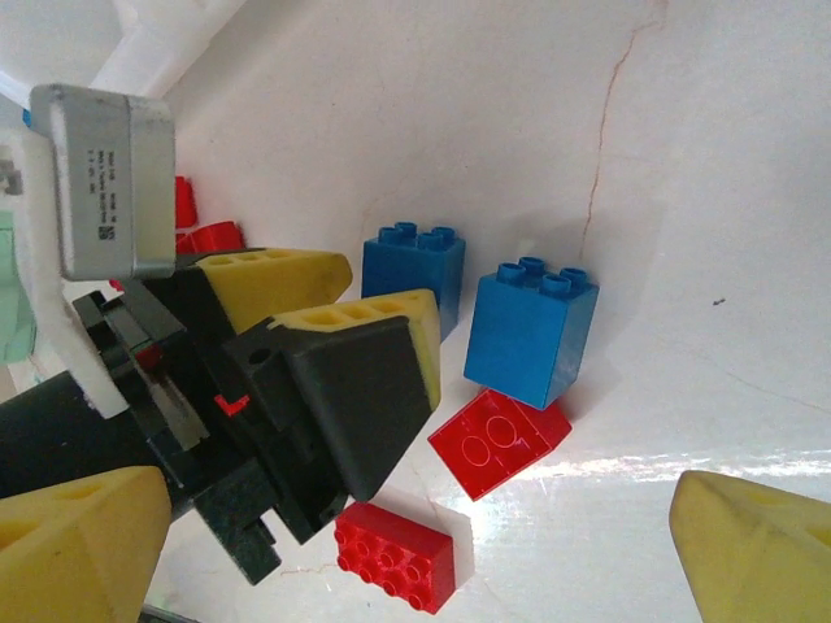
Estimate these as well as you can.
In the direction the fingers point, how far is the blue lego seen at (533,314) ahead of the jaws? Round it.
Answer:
8 centimeters.
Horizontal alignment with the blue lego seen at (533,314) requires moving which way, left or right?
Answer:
Right.
